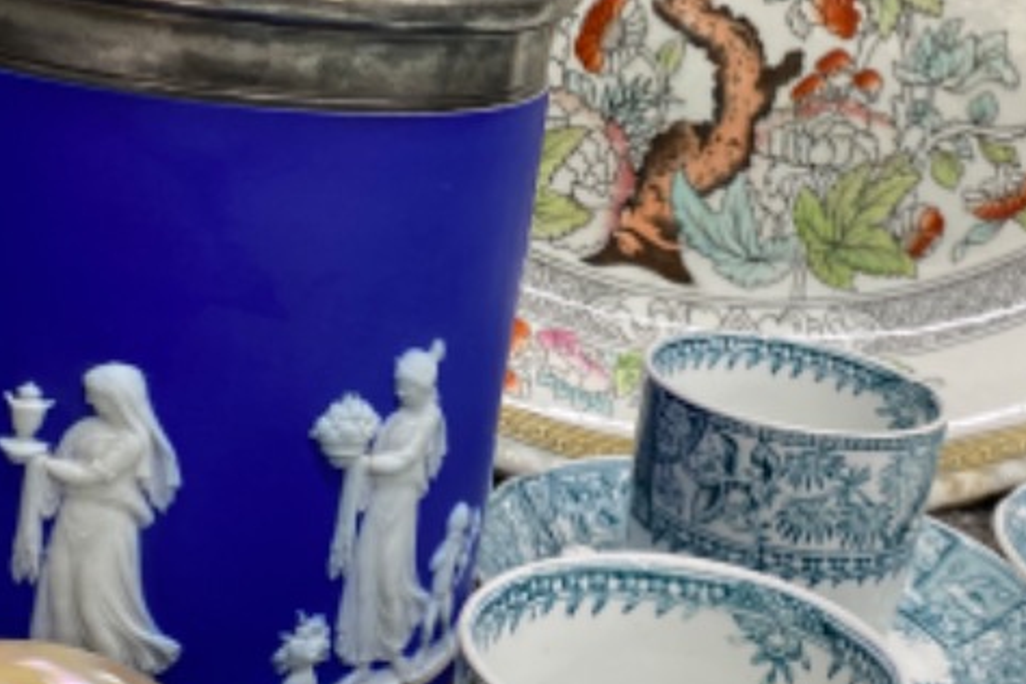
Q: Which sits closer to the camera, the blue transfer printed saucer @ 929,633 or the blue jasperware biscuit barrel, in this frame?
1) the blue jasperware biscuit barrel
2) the blue transfer printed saucer
A: 1
Q: distance from the blue jasperware biscuit barrel @ 143,256 to the blue and white teacup @ 786,464?
1) 21.2 centimeters
2) 13.2 centimeters
A: 2
Q: Between the blue and white teacup @ 786,464 and point 750,122, how much farther out is the latter?
1) 5.0 centimeters
2) 10.5 centimeters
3) 15.2 centimeters
4) 7.3 centimeters
A: 3
Q: Tell me if point 284,230 is beyond 72 centimeters from the camera.
1) Yes
2) No
A: 2
Q: Is point 782,360 more than 100 centimeters from where the picture was taken?
1) No
2) Yes
A: 1
Q: Tell me the distance between point 750,122 and the blue transfer printed saucer @ 929,633.
1) 14.4 centimeters
2) 28.6 centimeters
A: 1
Q: Estimate, in the real 3D scene, the distance from point 782,360 to point 327,185.
1) 9.4 centimeters
2) 6.0 centimeters
3) 14.7 centimeters
4) 3.9 centimeters
A: 3
Q: Range to point 327,185?
1) 50.8 centimeters
2) 34.1 centimeters
3) 75.7 centimeters
4) 22.9 centimeters
A: 1
